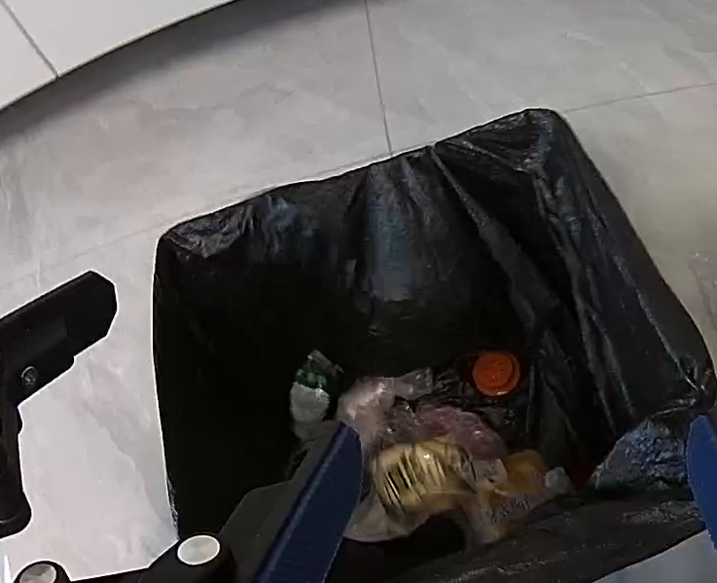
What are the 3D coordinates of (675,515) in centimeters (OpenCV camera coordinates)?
(17.2, 13.0, 28.6)

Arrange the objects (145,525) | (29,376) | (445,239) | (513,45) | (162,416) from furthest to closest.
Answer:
(513,45) → (145,525) → (445,239) → (162,416) → (29,376)

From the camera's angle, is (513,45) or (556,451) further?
(513,45)

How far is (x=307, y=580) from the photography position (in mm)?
88

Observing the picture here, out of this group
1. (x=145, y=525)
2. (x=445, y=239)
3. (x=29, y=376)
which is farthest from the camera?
(x=145, y=525)

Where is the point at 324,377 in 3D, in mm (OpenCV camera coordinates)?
(-32, 75, 532)

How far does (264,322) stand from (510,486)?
0.241 metres

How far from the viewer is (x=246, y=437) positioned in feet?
1.598

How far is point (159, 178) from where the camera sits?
2.639 feet

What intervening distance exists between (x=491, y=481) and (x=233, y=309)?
25.0 cm

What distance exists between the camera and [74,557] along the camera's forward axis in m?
0.619

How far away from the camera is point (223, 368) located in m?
0.496

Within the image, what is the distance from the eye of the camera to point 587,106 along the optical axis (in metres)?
0.660

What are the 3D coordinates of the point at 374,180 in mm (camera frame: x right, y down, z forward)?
(10, -82, 440)

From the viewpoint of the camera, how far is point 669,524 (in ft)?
0.936

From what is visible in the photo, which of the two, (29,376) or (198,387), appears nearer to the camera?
(29,376)

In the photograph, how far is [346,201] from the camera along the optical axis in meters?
0.447

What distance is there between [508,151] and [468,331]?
0.168 m

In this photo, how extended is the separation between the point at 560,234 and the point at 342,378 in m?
0.243

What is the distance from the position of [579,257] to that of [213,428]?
0.302 meters

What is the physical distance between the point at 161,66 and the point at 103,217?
0.280 metres

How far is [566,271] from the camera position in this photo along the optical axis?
41.9 centimetres

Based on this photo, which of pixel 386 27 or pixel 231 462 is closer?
pixel 231 462
